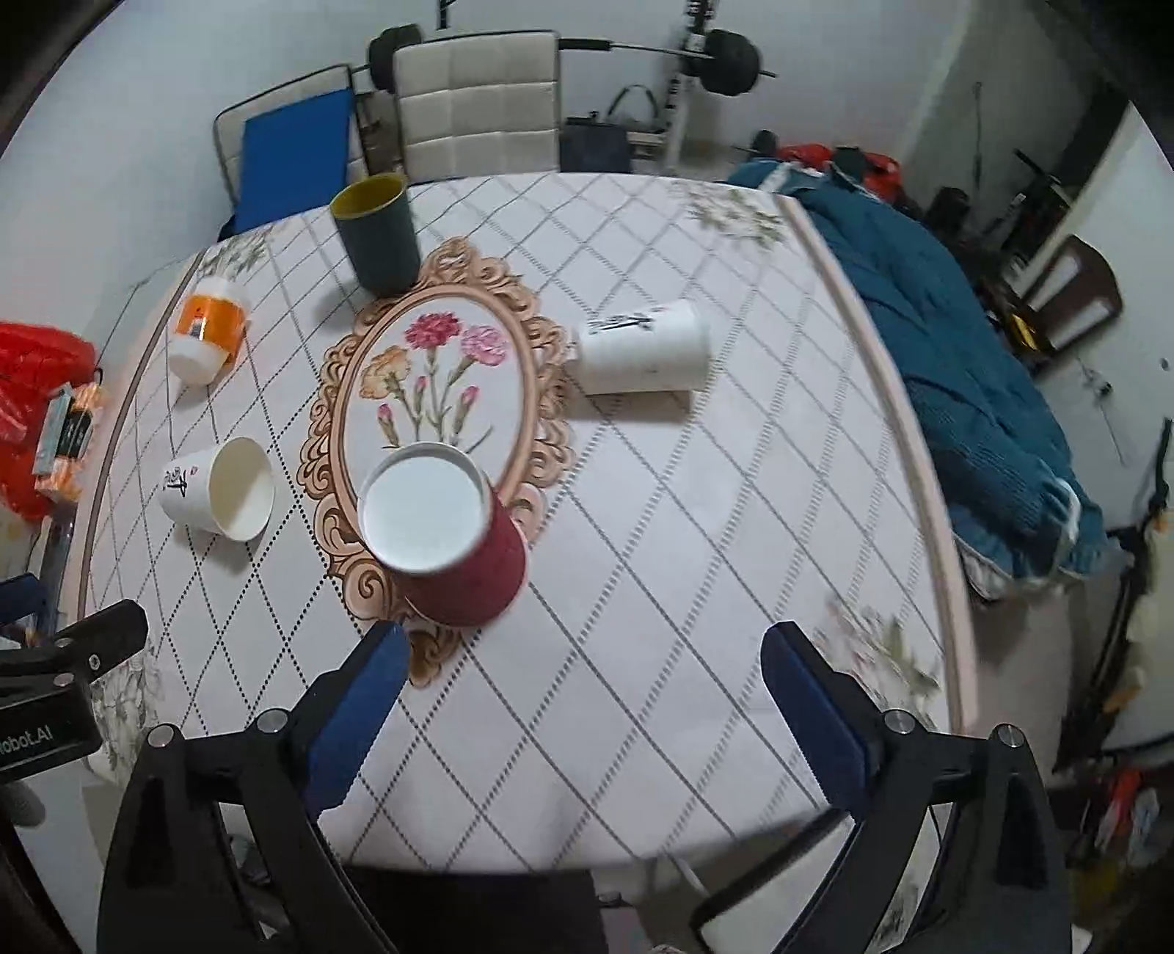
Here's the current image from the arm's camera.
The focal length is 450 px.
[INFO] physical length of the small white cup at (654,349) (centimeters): 9.4
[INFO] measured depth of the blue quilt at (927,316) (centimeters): 95.6
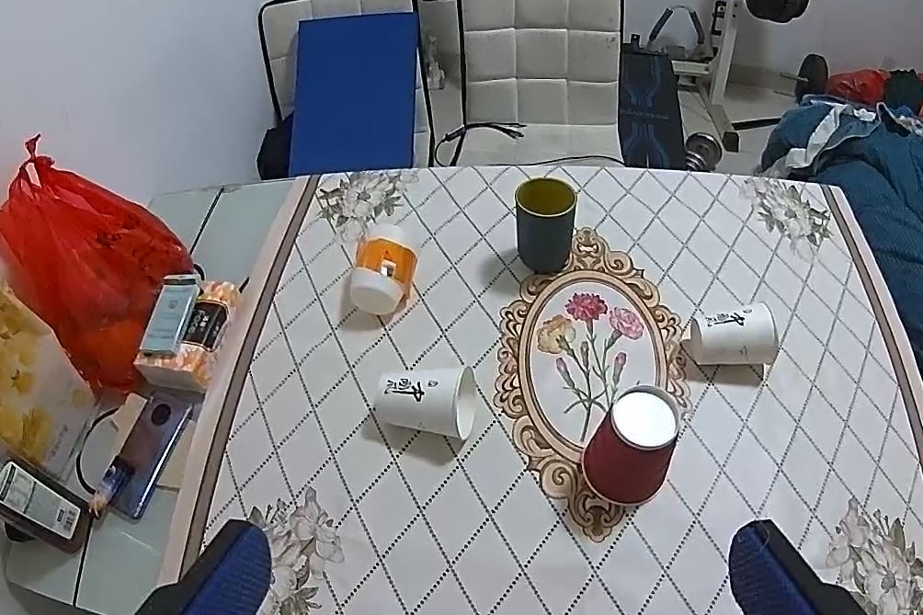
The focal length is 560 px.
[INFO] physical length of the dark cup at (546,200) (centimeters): 11.9
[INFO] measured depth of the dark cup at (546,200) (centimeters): 66.4
